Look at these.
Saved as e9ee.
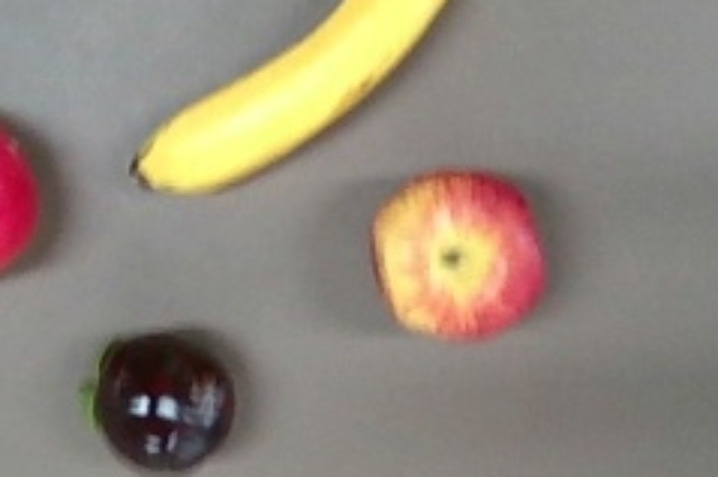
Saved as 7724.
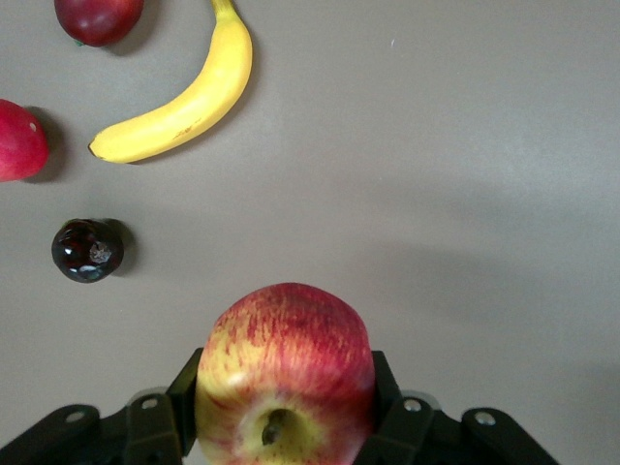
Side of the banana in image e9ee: left.
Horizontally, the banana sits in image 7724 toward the left.
